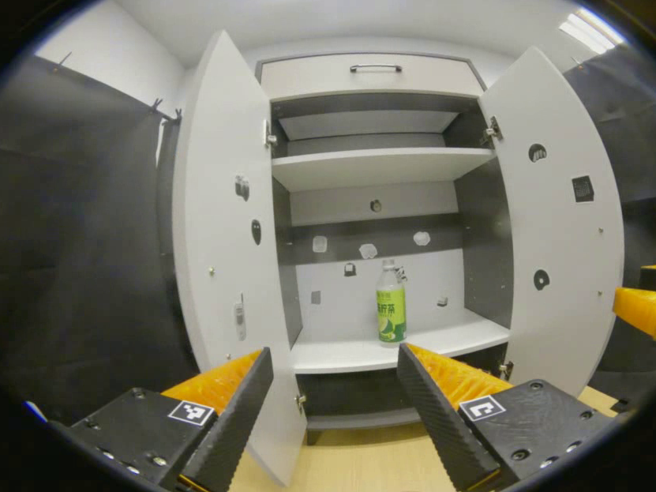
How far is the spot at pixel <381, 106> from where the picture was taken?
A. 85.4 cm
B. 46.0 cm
B
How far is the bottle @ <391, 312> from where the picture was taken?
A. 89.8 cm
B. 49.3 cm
B
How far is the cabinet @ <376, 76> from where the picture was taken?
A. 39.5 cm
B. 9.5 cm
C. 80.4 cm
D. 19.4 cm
A
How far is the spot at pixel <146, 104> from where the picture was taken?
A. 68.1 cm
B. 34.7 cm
A
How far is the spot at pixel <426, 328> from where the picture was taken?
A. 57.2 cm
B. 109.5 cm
A
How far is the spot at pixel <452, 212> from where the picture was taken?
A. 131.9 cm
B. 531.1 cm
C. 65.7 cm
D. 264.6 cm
C
